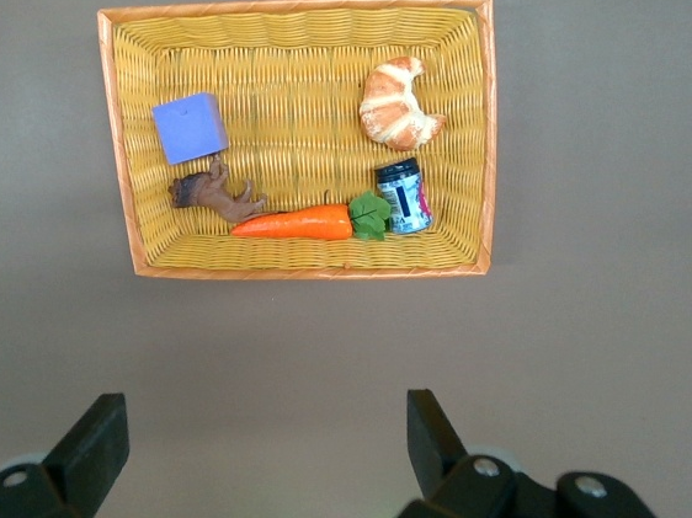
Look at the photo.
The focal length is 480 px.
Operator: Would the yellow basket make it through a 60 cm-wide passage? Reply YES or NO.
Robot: YES
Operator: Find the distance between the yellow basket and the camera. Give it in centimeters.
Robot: 53.0 cm
